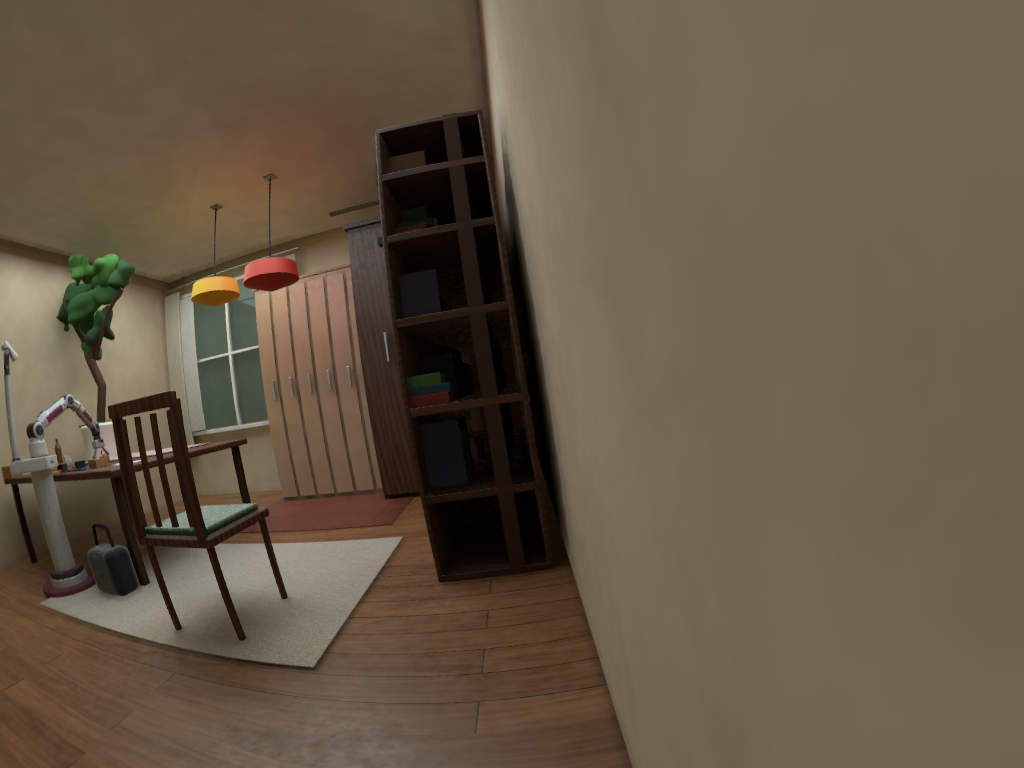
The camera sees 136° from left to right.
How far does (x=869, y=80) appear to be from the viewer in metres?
0.08

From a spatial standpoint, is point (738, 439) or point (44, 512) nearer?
point (738, 439)

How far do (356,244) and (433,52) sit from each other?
1.92 meters

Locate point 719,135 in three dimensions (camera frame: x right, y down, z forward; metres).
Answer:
(0.114, -0.136, 0.189)

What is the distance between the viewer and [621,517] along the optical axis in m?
0.63

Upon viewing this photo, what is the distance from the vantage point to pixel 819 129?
0.12 metres

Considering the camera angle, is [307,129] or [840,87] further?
[307,129]

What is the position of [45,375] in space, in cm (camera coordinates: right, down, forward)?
(-458.1, -8.3, 242.2)

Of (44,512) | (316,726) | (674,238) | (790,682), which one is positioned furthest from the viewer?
(44,512)

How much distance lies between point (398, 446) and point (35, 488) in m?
2.96

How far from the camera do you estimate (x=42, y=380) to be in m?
2.38

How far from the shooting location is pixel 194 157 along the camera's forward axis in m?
2.34

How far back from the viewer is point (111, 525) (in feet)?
9.94

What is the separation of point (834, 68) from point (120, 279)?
4552 millimetres

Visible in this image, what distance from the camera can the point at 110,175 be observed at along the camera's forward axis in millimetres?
2014

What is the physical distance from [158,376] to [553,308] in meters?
5.63

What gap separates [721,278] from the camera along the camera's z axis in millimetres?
231

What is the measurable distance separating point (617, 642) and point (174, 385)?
5.89 m

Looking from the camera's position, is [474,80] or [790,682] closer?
[790,682]

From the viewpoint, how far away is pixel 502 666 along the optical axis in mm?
1173

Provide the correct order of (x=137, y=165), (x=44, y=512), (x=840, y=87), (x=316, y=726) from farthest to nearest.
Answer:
(x=137, y=165), (x=44, y=512), (x=316, y=726), (x=840, y=87)

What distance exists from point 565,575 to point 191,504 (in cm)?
158.2

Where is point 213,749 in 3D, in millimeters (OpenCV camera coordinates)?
(-849, 1039, 688)
